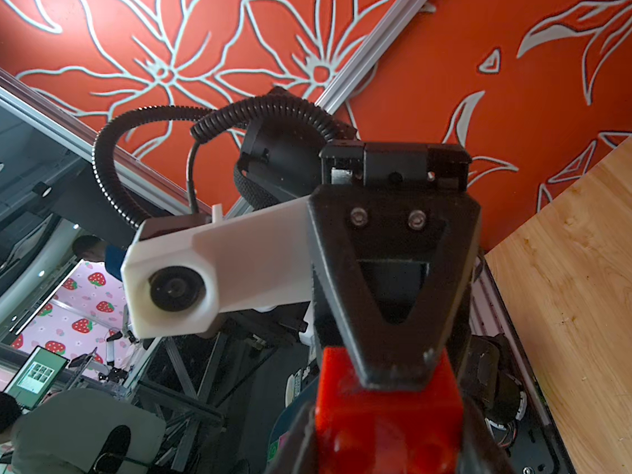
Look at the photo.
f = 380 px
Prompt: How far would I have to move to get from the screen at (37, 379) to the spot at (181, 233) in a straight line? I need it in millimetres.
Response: 3478 mm.

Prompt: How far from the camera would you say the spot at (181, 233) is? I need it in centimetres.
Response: 16.5 cm.

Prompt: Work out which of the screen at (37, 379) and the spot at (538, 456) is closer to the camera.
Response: The spot at (538, 456).

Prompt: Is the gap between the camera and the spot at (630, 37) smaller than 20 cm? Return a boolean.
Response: False

